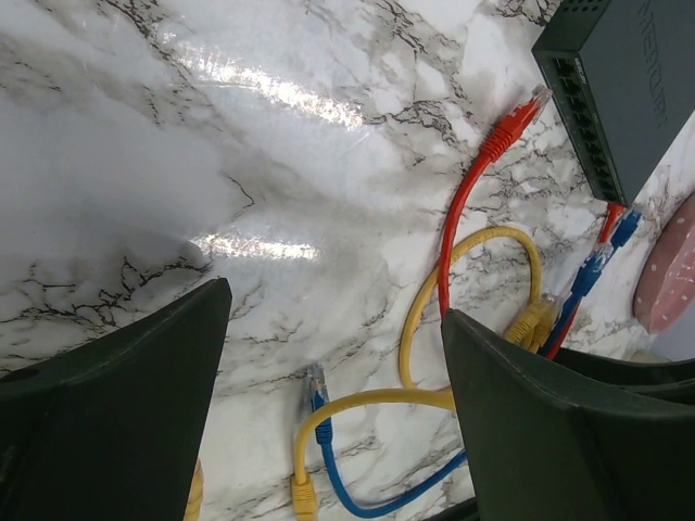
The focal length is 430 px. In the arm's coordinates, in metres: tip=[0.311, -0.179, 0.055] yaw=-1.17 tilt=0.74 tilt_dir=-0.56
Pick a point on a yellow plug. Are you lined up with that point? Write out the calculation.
Yellow plug: at (305, 504)
Where the gripper would land, going straight down: (277, 275)
Error right in the image ≈ 0.004 m
Error up in the image ≈ -0.156 m
Image right, in the arm's axes = (cos(yaw), sin(yaw)) = (cos(-1.17), sin(-1.17)) = (0.390, -0.921)
Image up, in the arm's axes = (-sin(yaw), cos(yaw)) = (0.921, 0.390)
Move = error right × image right + error up × image up = 0.004 × (0.390, -0.921) + (-0.156) × (0.921, 0.390) = (-0.142, -0.065) m
New position = tip + move = (0.311, -0.179) + (-0.142, -0.065) = (0.169, -0.244) m
Length of the move = √((-0.142)² + (-0.065)²) = 0.156 m
Lined up (within 0.02 m)? 0.156 ≥ 0.02, so no
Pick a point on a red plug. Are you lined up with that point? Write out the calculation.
Red plug: at (510, 129)
Where the gripper would land, going straight down: (277, 275)
Error right in the image ≈ 0.130 m
Error up in the image ≈ 0.048 m
Image right, in the arm's axes = (cos(yaw), sin(yaw)) = (cos(-1.17), sin(-1.17)) = (0.390, -0.921)
Image up, in the arm's axes = (-sin(yaw), cos(yaw)) = (0.921, 0.390)
Move = error right × image right + error up × image up = 0.130 × (0.390, -0.921) + 0.048 × (0.921, 0.390) = (0.095, -0.101) m
New position = tip + move = (0.311, -0.179) + (0.095, -0.101) = (0.406, -0.280) m
Length of the move = √(0.095² + (-0.101)²) = 0.139 m
Lined up (within 0.02 m)? 0.139 ≥ 0.02, so no
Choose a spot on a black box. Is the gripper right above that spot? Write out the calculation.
Black box: at (616, 59)
Where the gripper would land, going straight down: (277, 275)
Error right in the image ≈ 0.185 m
Error up in the image ≈ 0.080 m
Image right, in the arm's axes = (cos(yaw), sin(yaw)) = (cos(-1.17), sin(-1.17)) = (0.390, -0.921)
Image up, in the arm's axes = (-sin(yaw), cos(yaw)) = (0.921, 0.390)
Move = error right × image right + error up × image up = 0.185 × (0.390, -0.921) + 0.080 × (0.921, 0.390) = (0.146, -0.139) m
New position = tip + move = (0.311, -0.179) + (0.146, -0.139) = (0.457, -0.318) m
Length of the move = √(0.146² + (-0.139)²) = 0.202 m
Lined up (within 0.02 m)? 0.202 ≥ 0.02, so no
